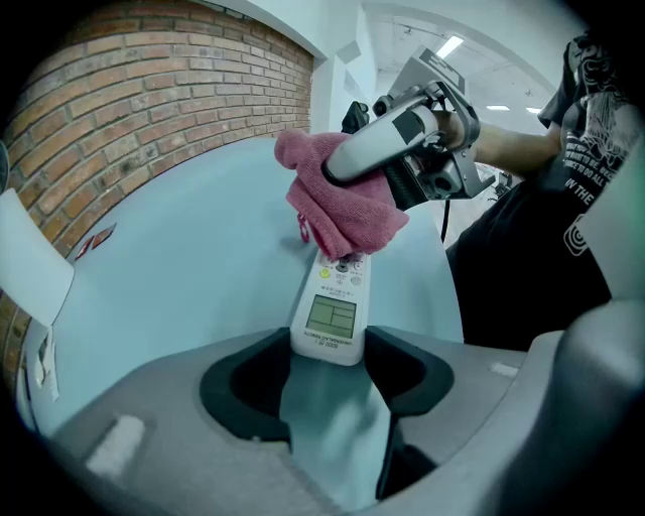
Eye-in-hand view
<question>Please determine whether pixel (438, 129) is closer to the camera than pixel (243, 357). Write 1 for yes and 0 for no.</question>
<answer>0</answer>
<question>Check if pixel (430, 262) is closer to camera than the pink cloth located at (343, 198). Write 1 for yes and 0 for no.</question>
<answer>0</answer>
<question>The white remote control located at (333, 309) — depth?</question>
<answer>99 mm</answer>
